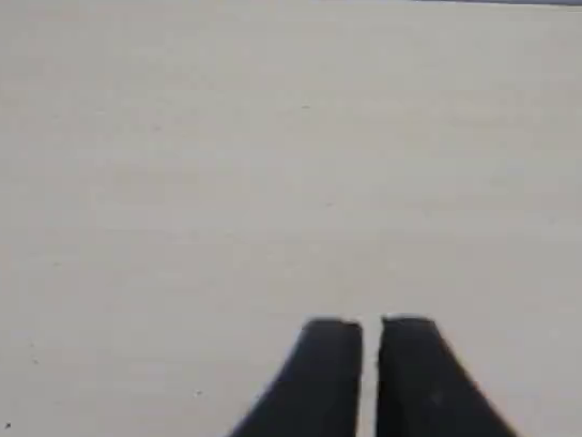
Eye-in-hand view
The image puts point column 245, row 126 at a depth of 53.0 cm.
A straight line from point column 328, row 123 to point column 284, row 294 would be 15.0 cm long.
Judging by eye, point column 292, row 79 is 57.7 cm from the camera.
